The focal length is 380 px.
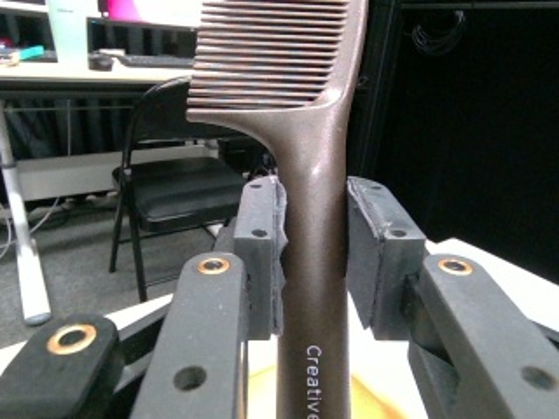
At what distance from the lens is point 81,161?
146.4 cm

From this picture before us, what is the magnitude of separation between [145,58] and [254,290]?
143.6cm

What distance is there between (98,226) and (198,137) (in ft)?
3.305

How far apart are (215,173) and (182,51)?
65.0 cm

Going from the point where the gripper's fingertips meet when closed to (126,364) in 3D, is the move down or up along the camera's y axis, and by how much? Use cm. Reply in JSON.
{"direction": "down", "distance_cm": 2.0}

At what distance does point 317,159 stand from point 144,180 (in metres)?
1.157

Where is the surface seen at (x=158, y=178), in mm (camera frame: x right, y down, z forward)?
(-383, -97, 1207)

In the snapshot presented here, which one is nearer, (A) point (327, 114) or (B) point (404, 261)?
(B) point (404, 261)

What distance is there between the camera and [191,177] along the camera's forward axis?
1252mm

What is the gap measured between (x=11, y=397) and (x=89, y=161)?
1607 mm

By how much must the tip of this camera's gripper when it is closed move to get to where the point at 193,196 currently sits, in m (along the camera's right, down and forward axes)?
(-0.266, -0.046, 1.012)

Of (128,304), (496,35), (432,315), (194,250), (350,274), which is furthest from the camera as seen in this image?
(194,250)

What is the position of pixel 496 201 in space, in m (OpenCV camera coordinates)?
(0.634, -0.023, 1.087)

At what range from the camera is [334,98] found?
105 millimetres

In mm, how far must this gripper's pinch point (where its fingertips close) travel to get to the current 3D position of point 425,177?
1307

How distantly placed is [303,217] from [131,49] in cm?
170.6

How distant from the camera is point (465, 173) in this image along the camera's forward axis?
1170 millimetres

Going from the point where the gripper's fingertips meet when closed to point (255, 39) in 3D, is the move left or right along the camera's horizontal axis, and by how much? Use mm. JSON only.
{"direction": "left", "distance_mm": 19}

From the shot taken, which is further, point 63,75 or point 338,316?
point 63,75

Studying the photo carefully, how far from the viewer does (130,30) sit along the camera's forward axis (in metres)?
1.524

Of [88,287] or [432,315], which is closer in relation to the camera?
[432,315]

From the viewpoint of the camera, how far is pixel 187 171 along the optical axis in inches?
50.82

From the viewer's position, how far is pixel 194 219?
1.071 m

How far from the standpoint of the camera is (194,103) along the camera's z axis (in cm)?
11.0

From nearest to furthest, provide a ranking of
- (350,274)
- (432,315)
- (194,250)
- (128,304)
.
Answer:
(432,315) → (350,274) → (128,304) → (194,250)

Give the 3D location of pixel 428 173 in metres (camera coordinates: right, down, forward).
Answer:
(0.516, -0.123, 1.297)

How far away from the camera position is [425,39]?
1242 mm
